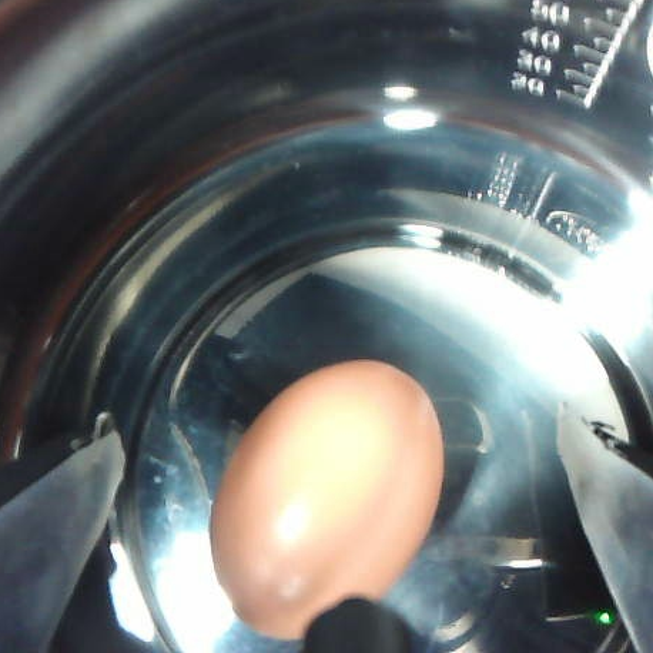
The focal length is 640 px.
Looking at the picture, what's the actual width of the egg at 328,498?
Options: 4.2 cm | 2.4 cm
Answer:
4.2 cm
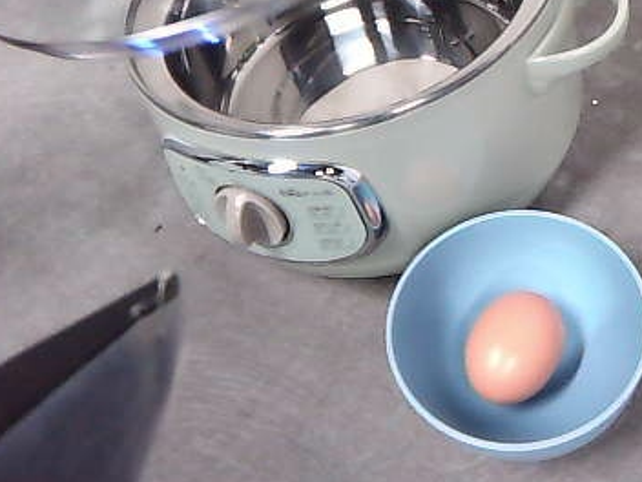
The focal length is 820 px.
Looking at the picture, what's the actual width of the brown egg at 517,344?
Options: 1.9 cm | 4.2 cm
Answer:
4.2 cm
